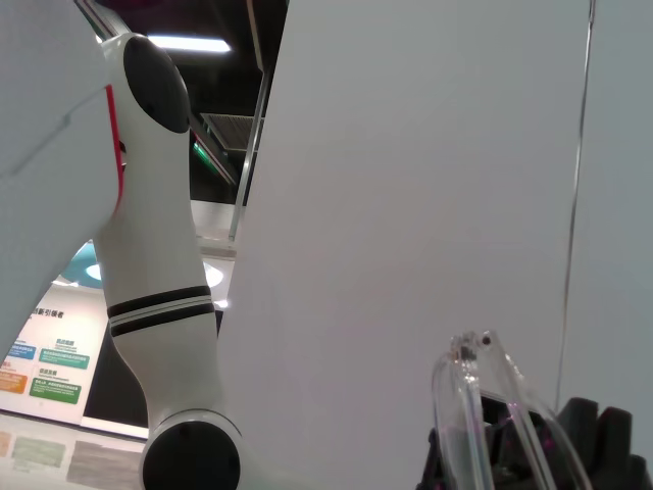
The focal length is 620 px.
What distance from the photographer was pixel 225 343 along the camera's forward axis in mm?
755

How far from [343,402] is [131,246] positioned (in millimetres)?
379

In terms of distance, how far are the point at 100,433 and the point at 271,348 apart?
4.560 metres

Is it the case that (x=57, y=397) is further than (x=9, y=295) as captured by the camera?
Yes

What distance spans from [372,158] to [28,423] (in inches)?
196.63

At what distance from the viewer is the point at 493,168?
75.4cm

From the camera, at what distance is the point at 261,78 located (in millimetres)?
3274

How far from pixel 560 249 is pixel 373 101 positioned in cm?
29.8

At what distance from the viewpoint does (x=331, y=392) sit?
28.28 inches

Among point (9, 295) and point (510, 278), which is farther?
point (510, 278)

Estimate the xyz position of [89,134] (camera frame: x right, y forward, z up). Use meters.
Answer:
(-0.125, 0.319, 0.058)

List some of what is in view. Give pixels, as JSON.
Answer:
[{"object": "glasses", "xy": [480, 398]}]

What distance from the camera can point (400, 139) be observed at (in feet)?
2.580

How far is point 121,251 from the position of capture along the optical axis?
0.414m

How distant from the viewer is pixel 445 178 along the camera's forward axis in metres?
0.762

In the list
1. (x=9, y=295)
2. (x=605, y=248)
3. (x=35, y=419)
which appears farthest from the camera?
(x=35, y=419)

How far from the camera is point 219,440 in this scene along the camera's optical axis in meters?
0.402

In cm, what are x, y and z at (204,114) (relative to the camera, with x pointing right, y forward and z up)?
(-74.8, 359.8, 76.8)
